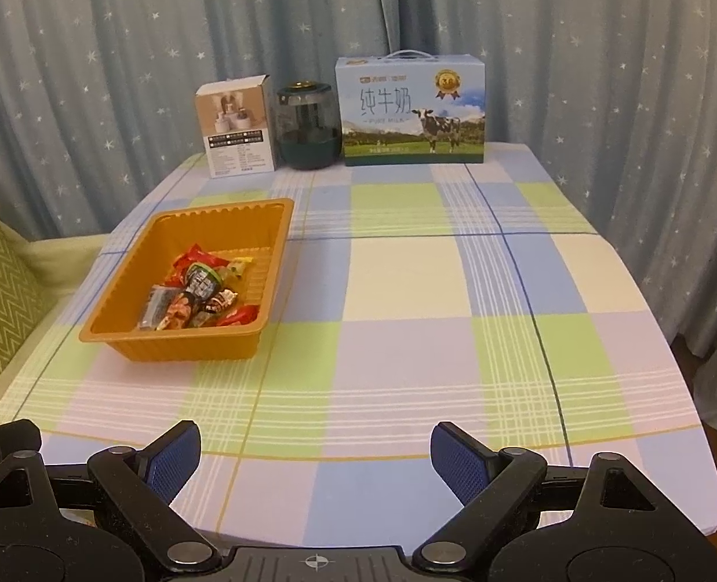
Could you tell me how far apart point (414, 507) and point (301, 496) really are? It comes to 3.6 in.
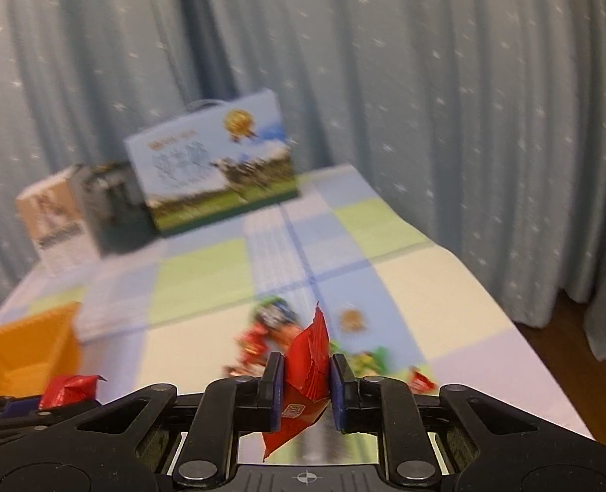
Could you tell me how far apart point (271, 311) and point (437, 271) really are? It comes to 7.8 in.
